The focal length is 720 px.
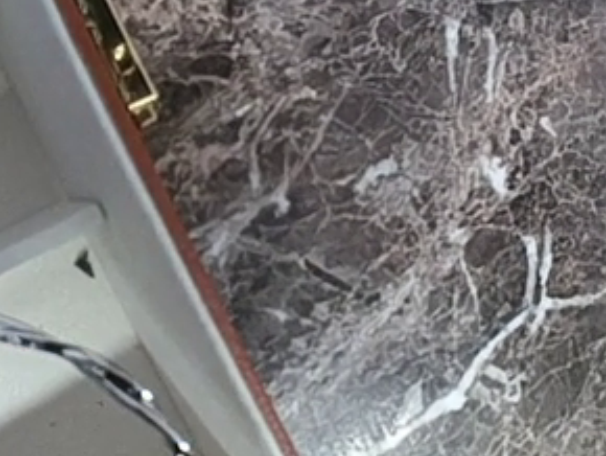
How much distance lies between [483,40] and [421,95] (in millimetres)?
34

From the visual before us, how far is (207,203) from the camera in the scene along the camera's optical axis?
176 mm

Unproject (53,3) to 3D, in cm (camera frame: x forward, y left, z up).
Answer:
(9.7, 3.6, 3.3)

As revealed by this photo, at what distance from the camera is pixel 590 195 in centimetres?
24.7

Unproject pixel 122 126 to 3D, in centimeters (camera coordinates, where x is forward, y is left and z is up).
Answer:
(10.3, 2.7, 1.5)

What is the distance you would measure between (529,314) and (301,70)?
113 mm

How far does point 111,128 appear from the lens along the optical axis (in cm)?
10.2

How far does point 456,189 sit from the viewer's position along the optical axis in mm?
215

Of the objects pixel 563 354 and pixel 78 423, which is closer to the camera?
pixel 78 423

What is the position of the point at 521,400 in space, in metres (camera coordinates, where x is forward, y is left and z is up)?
(0.231, -0.074, -0.058)

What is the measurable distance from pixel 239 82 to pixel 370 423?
0.334 ft

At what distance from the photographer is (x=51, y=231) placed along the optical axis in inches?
4.73

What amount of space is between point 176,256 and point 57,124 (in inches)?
1.58

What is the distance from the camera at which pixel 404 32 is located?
0.674 feet

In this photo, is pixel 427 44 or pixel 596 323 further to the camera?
pixel 596 323

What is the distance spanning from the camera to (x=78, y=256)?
0.509ft

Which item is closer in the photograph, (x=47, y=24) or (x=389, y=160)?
(x=47, y=24)

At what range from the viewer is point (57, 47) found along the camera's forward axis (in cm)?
10.2

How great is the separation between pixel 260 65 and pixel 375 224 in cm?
5.4

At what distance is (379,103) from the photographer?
20.1cm

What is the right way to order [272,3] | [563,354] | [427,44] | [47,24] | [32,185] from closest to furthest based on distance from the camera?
[47,24] → [32,185] → [272,3] → [427,44] → [563,354]

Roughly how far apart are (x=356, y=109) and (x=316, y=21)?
0.087ft

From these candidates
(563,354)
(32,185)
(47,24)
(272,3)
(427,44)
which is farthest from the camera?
(563,354)
